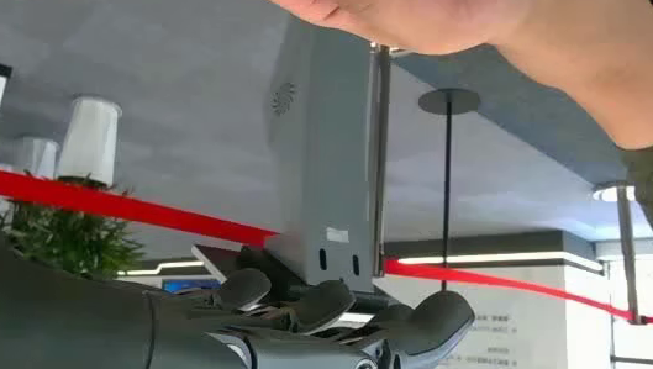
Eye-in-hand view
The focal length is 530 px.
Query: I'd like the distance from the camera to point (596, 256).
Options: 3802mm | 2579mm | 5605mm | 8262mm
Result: 5605mm
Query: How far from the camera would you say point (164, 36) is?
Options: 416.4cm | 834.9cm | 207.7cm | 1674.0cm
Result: 207.7cm
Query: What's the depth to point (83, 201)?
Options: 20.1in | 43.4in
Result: 43.4in
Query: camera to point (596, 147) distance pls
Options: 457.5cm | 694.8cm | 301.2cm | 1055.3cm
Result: 301.2cm
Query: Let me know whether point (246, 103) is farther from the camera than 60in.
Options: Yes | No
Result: Yes
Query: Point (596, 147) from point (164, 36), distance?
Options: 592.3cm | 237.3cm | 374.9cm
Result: 237.3cm
